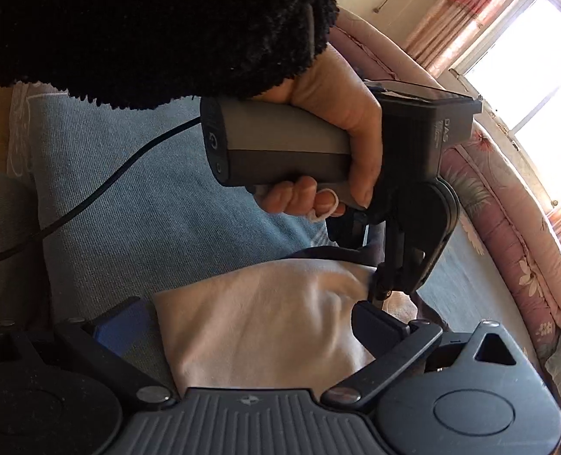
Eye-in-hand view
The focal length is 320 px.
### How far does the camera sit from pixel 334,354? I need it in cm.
20.2 centimeters

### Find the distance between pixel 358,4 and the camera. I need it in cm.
194.3 centimeters

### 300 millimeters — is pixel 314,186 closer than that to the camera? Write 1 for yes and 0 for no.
1

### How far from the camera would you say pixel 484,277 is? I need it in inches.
25.4 inches

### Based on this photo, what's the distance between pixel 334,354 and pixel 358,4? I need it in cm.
253.6 centimeters

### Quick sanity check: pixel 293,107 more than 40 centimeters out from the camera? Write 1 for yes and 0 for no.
0

